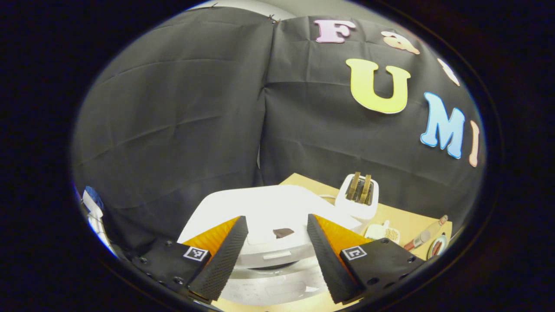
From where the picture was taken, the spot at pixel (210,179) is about 62 cm away.
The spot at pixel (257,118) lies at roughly 67 cm from the camera.
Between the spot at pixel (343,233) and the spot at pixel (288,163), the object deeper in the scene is the spot at pixel (288,163).
